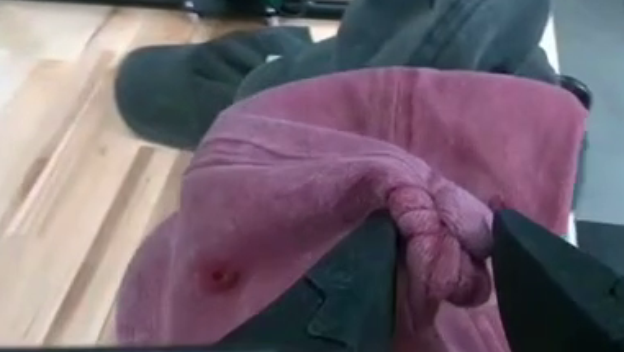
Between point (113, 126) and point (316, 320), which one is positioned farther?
point (113, 126)

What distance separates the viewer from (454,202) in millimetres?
105

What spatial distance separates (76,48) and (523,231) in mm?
718

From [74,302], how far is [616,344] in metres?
0.521

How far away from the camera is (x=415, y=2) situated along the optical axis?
0.817 feet

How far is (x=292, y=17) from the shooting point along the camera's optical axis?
686mm

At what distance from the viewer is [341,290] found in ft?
0.234

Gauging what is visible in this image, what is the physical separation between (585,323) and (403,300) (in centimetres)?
4.5

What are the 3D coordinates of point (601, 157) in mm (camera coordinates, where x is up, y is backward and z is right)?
(51, -1492, 875)

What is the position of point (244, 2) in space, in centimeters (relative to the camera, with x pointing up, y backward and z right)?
(22.1, -68.4, -8.4)

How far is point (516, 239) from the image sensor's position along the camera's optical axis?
8.5cm

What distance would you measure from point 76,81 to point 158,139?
0.502 feet

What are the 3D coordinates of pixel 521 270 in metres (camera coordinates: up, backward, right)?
(-0.015, -0.082, 0.033)

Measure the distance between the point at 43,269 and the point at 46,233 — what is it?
0.039 metres

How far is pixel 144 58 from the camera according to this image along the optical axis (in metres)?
0.618

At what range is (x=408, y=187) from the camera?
0.109 meters

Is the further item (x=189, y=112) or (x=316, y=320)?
(x=189, y=112)

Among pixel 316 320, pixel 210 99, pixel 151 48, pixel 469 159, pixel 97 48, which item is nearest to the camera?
pixel 316 320

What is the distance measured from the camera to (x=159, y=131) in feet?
1.950

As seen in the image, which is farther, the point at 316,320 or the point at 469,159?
the point at 469,159

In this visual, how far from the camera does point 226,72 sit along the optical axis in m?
0.581

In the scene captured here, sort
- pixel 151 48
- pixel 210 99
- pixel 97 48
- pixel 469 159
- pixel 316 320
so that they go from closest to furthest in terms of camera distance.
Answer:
pixel 316 320 < pixel 469 159 < pixel 210 99 < pixel 151 48 < pixel 97 48
